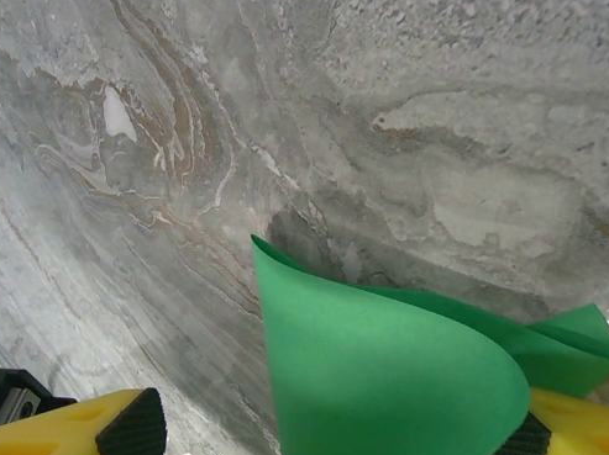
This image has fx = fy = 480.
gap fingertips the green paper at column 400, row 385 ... 2.2cm
